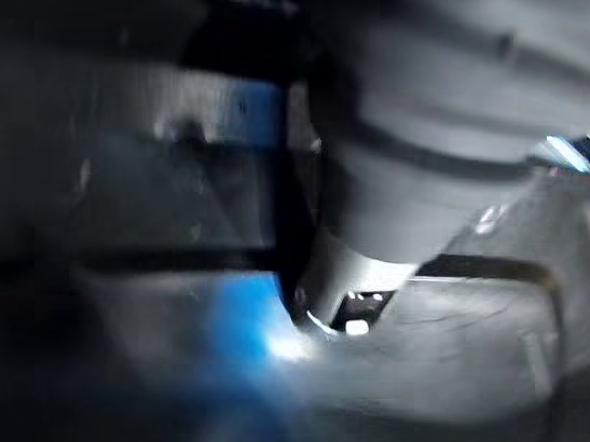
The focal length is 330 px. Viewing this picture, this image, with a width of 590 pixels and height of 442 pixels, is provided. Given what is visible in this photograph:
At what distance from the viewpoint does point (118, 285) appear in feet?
0.27

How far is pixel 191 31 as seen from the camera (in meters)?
0.09

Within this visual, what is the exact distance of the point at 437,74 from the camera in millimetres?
66

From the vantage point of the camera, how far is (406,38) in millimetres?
64

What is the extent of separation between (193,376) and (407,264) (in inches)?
2.39

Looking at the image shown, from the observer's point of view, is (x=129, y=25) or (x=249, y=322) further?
(x=129, y=25)

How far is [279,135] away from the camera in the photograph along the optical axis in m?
0.09

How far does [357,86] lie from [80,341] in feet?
0.29

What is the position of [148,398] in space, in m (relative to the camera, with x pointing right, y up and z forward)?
(-0.036, -0.043, 0.083)

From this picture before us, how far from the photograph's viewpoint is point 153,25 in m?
0.14

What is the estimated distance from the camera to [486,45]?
0.06 m

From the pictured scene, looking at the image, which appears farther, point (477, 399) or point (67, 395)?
point (477, 399)

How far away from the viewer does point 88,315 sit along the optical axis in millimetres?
81

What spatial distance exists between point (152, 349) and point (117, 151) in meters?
0.10

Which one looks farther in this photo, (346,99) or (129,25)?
(129,25)

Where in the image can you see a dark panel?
[127, 165]

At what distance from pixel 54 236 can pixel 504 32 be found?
10.5 centimetres

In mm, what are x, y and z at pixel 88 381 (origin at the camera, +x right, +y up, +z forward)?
(-48, -37, 81)

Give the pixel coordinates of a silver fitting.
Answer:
[338,299]
